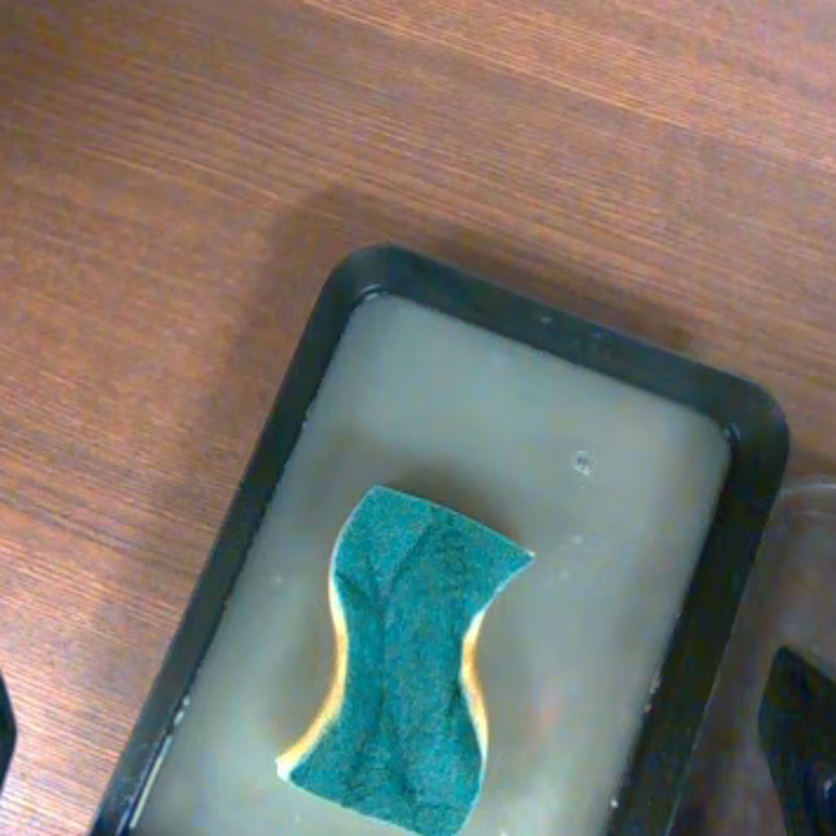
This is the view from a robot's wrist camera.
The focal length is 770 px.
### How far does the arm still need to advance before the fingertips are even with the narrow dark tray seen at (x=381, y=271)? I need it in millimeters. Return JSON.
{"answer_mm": 242}

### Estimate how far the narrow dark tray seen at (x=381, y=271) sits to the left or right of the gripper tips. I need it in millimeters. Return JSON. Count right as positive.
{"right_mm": -4}

